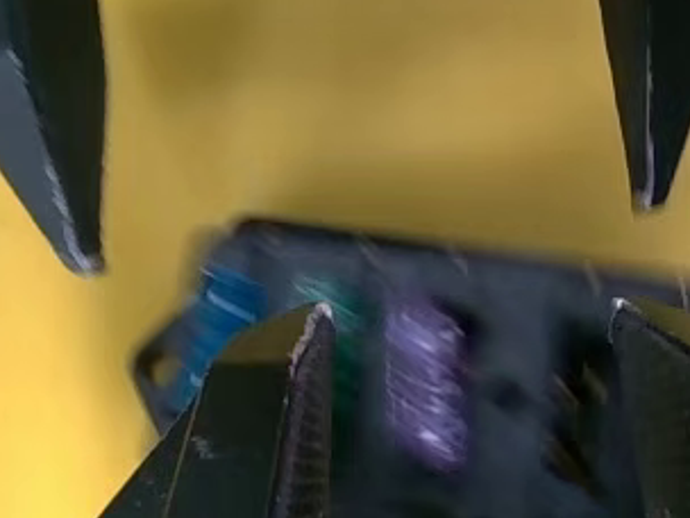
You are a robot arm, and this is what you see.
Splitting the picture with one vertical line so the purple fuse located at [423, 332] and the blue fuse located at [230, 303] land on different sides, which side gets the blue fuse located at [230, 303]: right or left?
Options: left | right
left
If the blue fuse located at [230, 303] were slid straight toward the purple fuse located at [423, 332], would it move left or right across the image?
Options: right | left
right
